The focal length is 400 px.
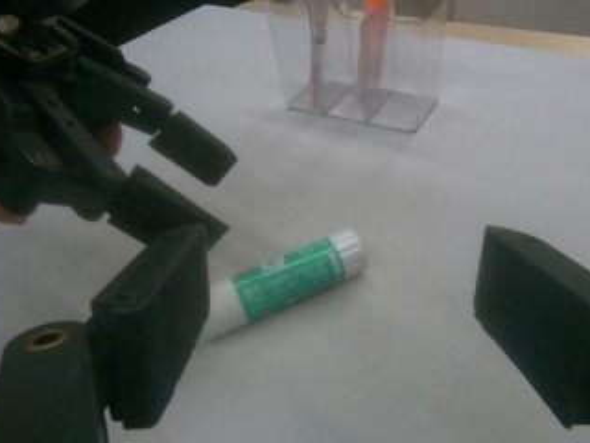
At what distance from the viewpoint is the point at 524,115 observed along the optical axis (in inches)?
12.30

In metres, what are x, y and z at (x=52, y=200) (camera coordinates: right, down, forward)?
(-0.078, -0.007, 0.131)

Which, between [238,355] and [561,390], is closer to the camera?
[561,390]

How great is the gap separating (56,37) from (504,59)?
37.6cm

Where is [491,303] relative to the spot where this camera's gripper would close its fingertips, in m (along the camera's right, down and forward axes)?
(0.033, 0.012, -0.022)

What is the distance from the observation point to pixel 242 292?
0.203 m

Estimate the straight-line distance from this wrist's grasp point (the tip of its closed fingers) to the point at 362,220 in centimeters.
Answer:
15.0

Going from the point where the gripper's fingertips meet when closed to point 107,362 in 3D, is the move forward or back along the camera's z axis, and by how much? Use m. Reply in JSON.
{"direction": "back", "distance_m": 0.045}

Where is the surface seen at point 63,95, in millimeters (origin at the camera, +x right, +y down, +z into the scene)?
(-98, -54, 172)

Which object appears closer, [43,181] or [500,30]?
[43,181]

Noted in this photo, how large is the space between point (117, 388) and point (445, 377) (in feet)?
0.513

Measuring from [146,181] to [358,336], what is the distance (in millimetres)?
126

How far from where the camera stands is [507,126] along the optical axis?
0.305 m

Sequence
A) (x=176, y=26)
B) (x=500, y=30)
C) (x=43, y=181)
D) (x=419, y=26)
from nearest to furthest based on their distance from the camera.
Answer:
(x=43, y=181) < (x=419, y=26) < (x=500, y=30) < (x=176, y=26)

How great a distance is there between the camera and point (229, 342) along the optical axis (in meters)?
0.211

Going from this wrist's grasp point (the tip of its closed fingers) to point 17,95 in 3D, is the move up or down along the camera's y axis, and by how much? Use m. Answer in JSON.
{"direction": "up", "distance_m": 0.048}

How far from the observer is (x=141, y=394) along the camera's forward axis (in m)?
0.069

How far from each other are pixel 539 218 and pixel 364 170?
117mm

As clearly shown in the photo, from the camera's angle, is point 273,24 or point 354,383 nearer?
point 354,383

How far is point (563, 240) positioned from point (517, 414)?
0.108 metres

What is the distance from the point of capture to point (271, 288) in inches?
8.08

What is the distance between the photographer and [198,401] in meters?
0.192

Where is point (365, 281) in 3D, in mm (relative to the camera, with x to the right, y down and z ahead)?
(40, 34, 225)

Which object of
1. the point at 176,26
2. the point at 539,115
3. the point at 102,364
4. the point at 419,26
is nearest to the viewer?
the point at 102,364

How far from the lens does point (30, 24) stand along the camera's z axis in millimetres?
160

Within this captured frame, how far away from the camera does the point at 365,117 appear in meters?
0.329

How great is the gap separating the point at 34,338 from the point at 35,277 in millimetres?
240
